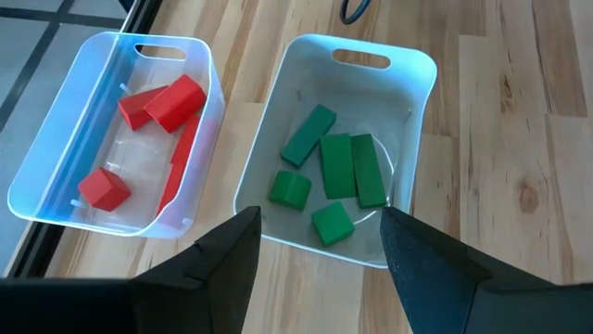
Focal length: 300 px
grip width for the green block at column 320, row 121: 2.5 cm
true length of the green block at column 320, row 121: 7.5 cm
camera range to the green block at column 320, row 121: 32.6 cm
